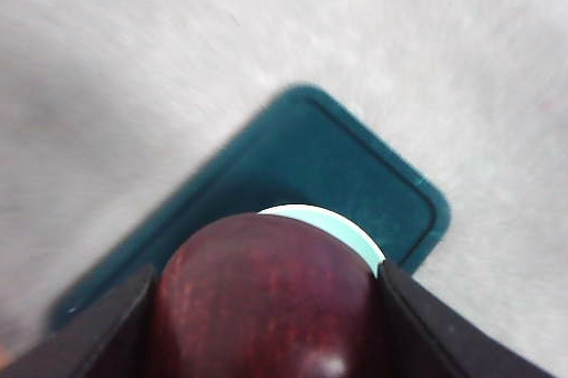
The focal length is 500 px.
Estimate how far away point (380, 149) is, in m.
0.390
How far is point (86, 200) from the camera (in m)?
0.355
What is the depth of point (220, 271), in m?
0.096
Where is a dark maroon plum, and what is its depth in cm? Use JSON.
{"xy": [272, 324], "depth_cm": 8.8}
